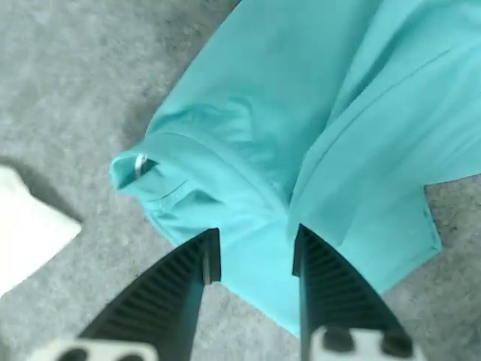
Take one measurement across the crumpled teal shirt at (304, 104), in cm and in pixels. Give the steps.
Physical span: about 15.3 cm
Opposite edges: (215, 33), (426, 201)
Apparent span = sqrt((426 - 215)^2 + (201 - 33)^2) = 270 px
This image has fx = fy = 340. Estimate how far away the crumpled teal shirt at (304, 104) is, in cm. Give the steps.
Depth = focal length * physical span / apparent span = 340 * 15.3 / 270 = 19.3 cm
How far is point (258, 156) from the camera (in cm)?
19.6
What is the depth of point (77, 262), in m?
0.229
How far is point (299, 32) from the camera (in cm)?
17.7
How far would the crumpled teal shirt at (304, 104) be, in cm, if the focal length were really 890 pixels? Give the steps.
Depth = focal length * physical span / apparent span = 890 * 15.3 / 270 = 50.4 cm
